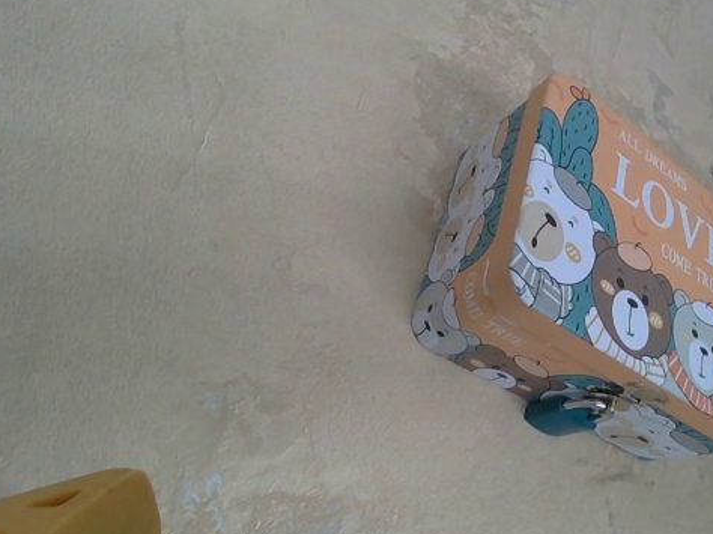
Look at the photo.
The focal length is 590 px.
Give the straight-line distance between the padlock near (570, 405) and the tool tip. 0.185 m in a straight line.
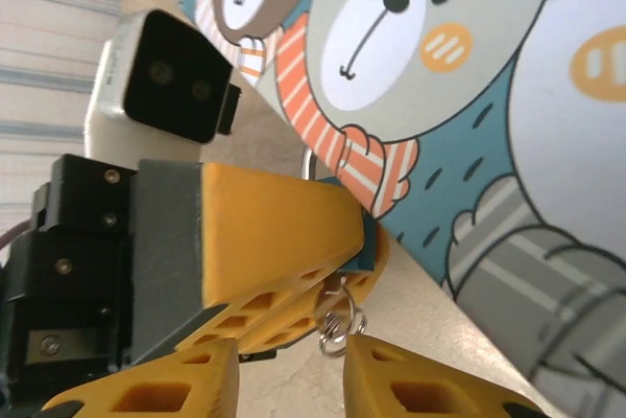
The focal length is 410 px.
Give the straight-line distance between the key near (336, 320) and the tool tip. 0.020 m in a straight line.
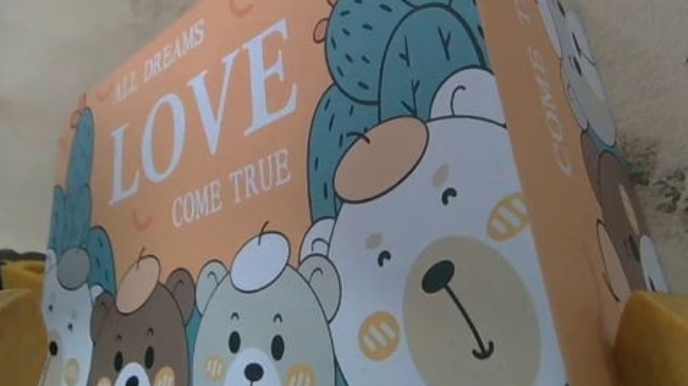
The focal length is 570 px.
Give the straight-line distance between the box near (297, 203) and the tool tip. 0.028 m in a straight line.
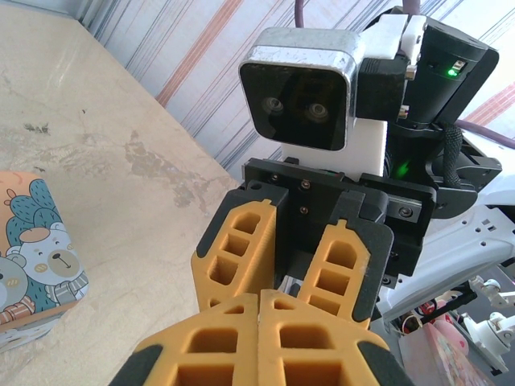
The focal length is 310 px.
Give the straight-line distance between the printed box near (32, 249) and the tool tip. 0.223 m in a straight line.
